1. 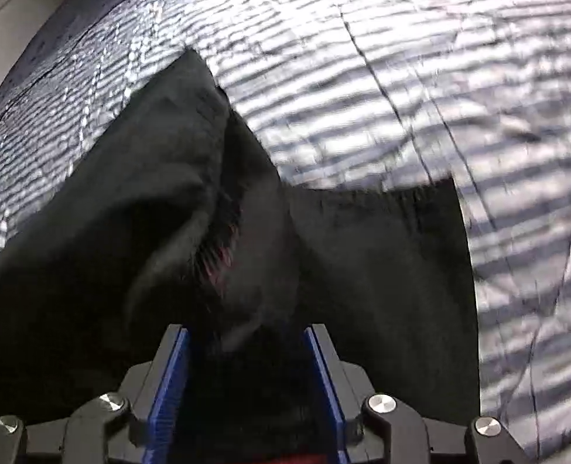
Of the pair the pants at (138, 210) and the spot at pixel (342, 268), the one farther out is the spot at pixel (342, 268).
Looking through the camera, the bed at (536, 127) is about 163 millimetres away.
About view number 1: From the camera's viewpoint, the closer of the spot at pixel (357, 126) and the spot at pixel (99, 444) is the spot at pixel (99, 444).
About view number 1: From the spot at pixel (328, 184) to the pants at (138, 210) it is 107 millimetres.
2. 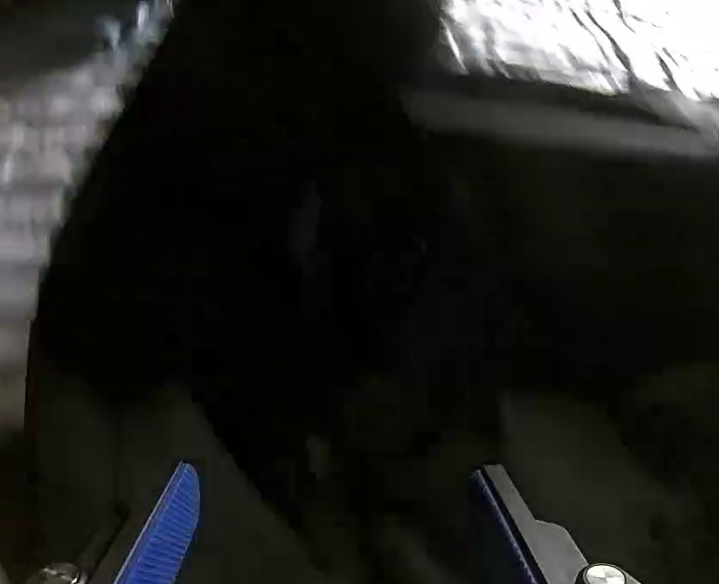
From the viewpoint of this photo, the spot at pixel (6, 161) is 247 millimetres away.
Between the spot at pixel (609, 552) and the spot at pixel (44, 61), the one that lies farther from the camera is the spot at pixel (44, 61).
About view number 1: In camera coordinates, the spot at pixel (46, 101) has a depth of 464 millimetres.
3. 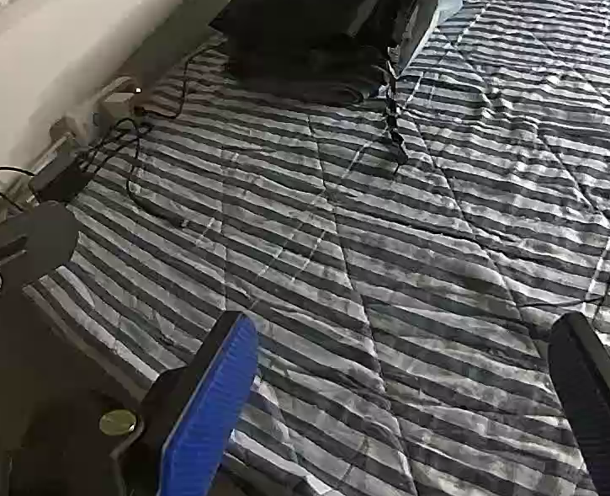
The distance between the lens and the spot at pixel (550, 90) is 477 millimetres.
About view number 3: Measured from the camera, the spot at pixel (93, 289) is 486 millimetres away.
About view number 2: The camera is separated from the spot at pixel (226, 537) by 186 millimetres.
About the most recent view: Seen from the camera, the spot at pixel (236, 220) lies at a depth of 490 millimetres.
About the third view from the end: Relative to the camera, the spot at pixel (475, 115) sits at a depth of 181 millimetres.
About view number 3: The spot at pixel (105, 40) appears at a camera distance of 700 millimetres.
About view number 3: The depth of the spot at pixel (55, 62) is 656 millimetres.
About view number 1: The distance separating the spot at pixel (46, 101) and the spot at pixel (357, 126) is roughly 519 millimetres.
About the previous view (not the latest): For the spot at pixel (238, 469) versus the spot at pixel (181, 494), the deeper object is the spot at pixel (238, 469).
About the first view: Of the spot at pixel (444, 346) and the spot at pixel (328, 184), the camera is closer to the spot at pixel (444, 346).
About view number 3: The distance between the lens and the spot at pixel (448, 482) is 270 millimetres.
